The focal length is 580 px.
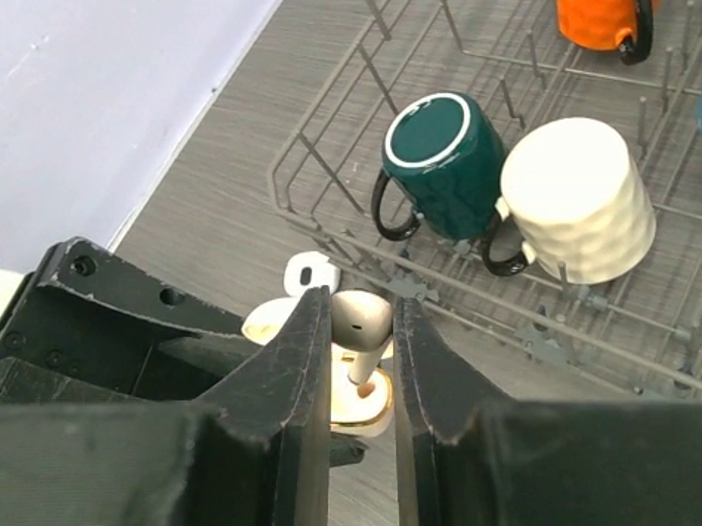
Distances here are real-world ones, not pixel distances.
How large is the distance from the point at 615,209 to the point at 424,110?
0.157 meters

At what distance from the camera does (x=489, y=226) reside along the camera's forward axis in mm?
394

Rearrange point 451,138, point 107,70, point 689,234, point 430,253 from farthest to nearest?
point 107,70 > point 430,253 > point 689,234 > point 451,138

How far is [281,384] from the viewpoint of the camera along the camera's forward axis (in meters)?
0.089

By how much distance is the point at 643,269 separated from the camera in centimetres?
43.5

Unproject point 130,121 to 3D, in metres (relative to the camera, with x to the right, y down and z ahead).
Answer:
(-0.274, -0.176, 0.726)

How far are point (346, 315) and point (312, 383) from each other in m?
0.059

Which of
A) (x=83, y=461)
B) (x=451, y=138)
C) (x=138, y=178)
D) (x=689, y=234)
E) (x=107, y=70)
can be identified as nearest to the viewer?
(x=83, y=461)

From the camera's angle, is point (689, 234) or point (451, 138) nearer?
point (451, 138)

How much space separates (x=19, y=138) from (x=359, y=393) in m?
0.590

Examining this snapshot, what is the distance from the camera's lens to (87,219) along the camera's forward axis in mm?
723

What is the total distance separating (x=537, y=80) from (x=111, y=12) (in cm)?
48.2

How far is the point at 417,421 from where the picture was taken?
72 millimetres

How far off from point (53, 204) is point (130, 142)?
0.396 feet

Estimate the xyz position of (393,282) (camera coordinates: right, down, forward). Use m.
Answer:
(0.032, 0.015, 0.424)

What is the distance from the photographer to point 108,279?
21.2 centimetres

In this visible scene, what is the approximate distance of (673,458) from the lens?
3.1 cm

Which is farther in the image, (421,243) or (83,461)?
(421,243)

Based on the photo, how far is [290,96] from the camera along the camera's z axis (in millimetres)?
673

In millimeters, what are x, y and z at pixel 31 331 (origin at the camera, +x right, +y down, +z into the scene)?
(-110, 24, 203)

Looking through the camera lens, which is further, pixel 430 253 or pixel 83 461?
pixel 430 253

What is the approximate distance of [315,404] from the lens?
0.276ft

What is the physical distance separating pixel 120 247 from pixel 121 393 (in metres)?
0.495
